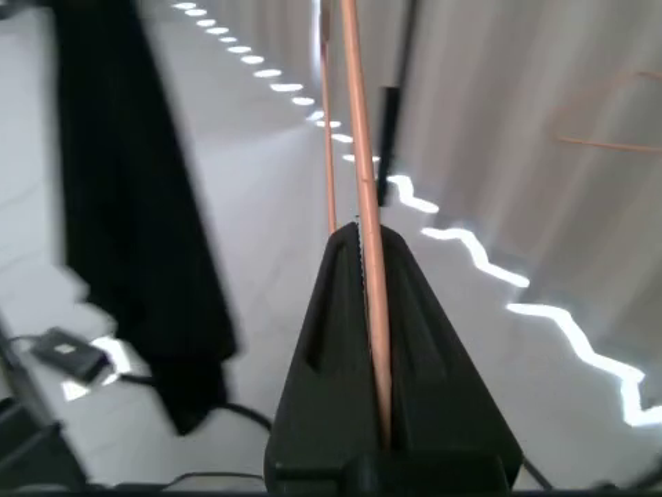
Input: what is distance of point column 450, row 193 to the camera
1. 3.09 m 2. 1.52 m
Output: 2.
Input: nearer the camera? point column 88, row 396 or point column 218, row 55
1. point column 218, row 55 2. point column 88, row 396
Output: 2.
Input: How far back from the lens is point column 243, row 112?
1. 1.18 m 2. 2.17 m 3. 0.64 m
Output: 2.
